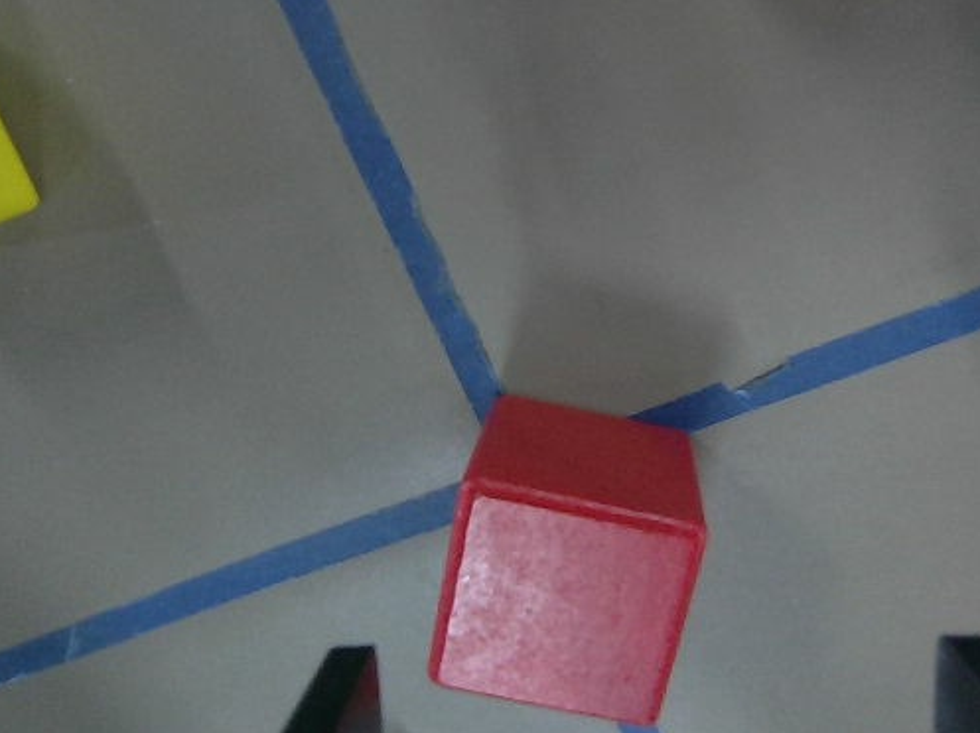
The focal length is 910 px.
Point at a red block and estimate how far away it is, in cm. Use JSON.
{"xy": [576, 546], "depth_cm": 17.9}
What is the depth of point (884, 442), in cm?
22.0
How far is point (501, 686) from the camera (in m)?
0.188
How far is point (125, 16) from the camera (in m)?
0.201
